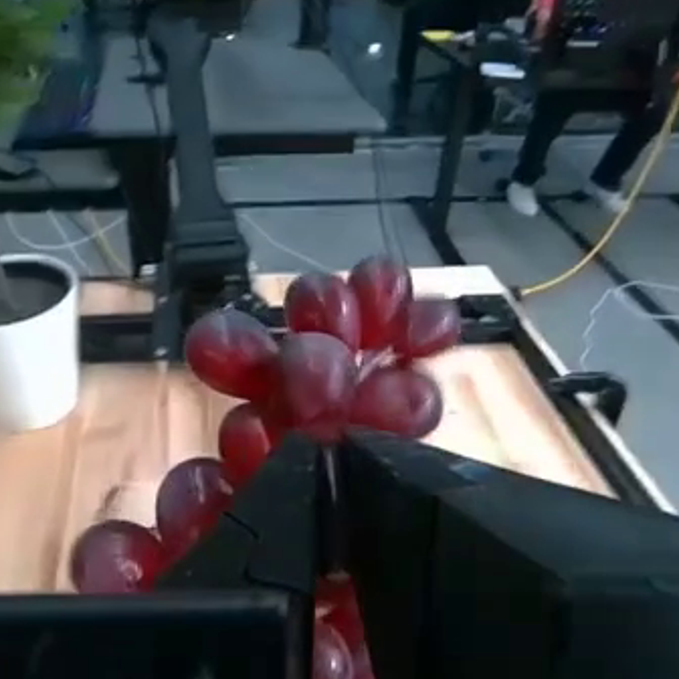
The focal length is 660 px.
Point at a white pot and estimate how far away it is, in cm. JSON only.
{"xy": [11, 338], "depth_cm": 56.9}
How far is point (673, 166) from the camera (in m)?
3.710
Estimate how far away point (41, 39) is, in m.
0.456
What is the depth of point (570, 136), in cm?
371.3
